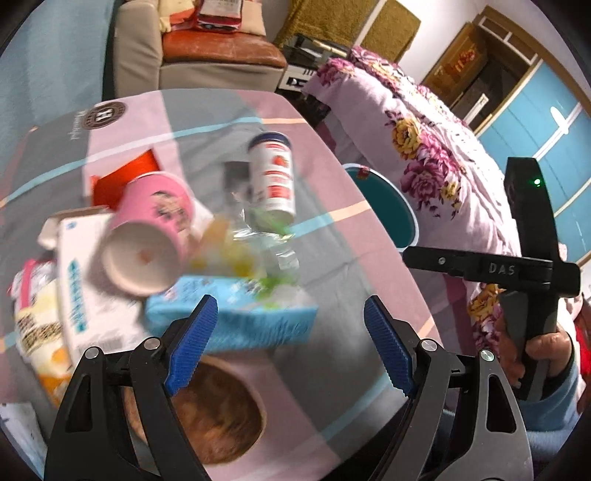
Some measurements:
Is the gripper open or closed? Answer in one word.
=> Open
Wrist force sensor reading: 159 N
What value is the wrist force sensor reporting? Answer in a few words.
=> 159 N
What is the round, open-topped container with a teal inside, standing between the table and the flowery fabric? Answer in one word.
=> Bin
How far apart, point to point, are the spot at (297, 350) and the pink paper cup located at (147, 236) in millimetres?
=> 163
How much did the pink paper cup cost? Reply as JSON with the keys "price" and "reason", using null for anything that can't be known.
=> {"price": null, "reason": "The photo can't show what the cup cost."}
